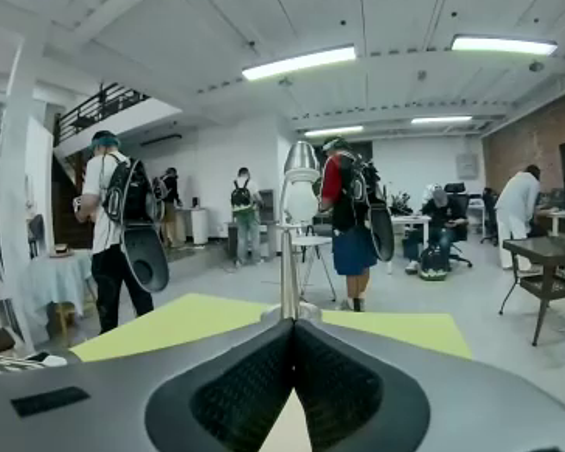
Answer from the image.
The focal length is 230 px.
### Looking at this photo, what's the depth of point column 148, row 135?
The depth is 4.846 m.

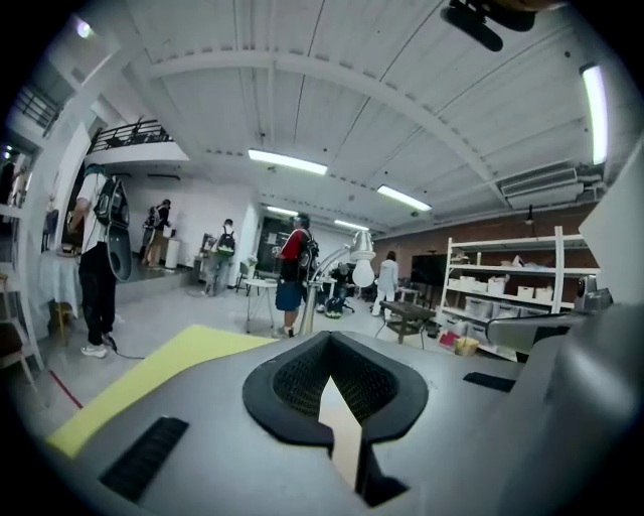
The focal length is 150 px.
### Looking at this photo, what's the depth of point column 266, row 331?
The depth is 1.949 m.

